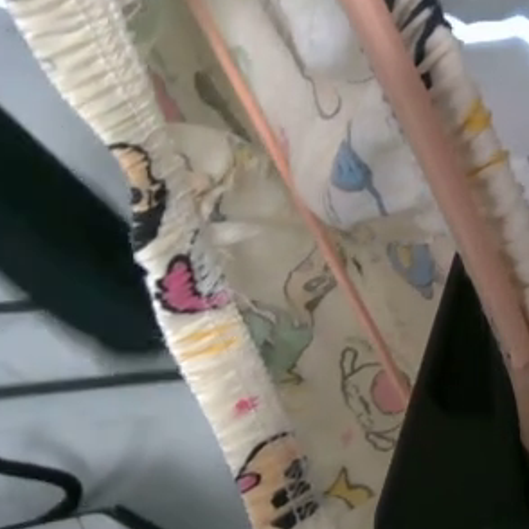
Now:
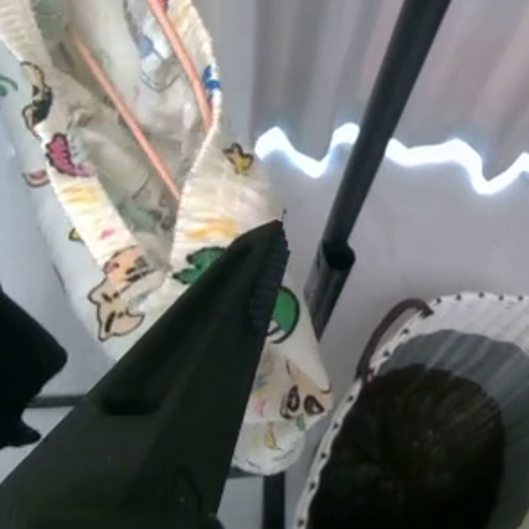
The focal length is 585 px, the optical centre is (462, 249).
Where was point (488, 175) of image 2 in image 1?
out of view
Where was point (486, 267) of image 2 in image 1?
out of view
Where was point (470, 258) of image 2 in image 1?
out of view
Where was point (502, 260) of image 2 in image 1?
out of view
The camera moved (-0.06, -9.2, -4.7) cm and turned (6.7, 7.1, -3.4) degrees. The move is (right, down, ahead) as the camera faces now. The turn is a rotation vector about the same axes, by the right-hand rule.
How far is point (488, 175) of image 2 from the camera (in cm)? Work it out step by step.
In image 1: out of view, so can't triangulate
Depth by eye ≈ 153.2 cm
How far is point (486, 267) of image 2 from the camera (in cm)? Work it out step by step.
In image 1: out of view, so can't triangulate
Depth by eye ≈ 142.0 cm
